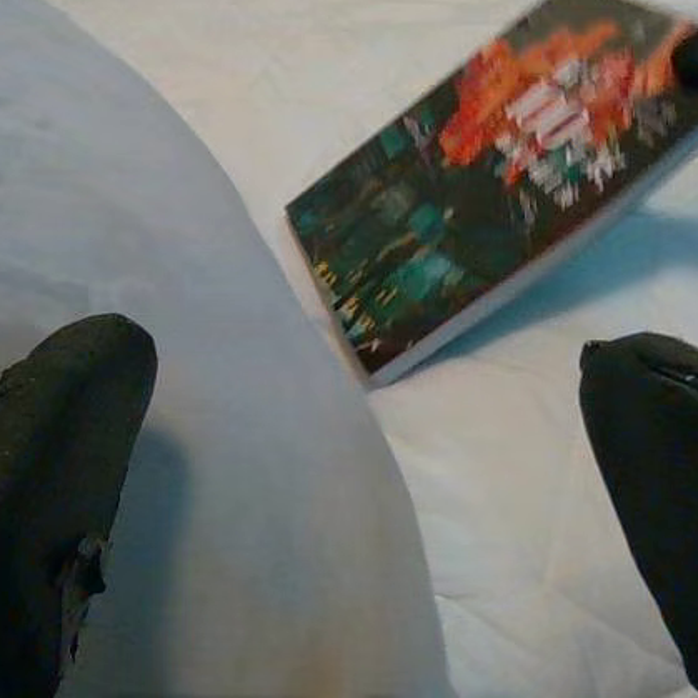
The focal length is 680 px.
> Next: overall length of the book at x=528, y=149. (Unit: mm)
206 mm
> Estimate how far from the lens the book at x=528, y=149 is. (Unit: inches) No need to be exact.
12 in
